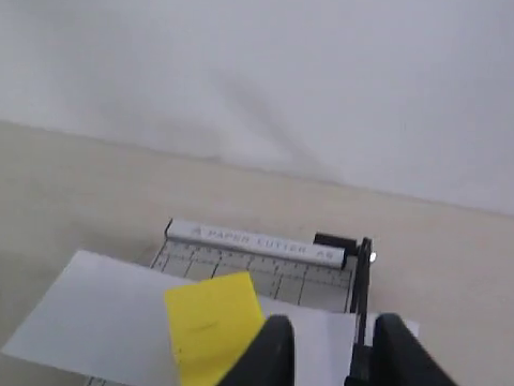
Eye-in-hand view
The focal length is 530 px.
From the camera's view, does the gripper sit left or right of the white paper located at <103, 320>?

right

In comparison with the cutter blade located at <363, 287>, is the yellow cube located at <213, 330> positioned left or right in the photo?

left

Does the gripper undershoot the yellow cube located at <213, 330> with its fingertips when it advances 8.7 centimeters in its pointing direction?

yep

